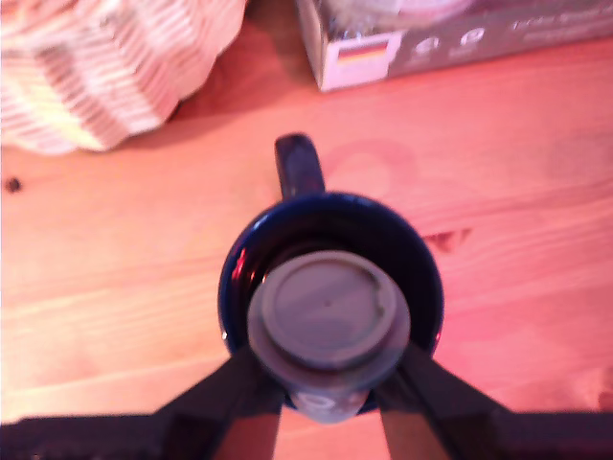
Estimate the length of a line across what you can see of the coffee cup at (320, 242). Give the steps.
True size ≈ 7.1 cm
Endpoints: (234, 242), (425, 244)
Size in the image = √((425 − 234)² + (244 − 242)²) = 191 px
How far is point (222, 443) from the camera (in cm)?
7.5
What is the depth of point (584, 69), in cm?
28.0
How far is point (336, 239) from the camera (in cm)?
18.8
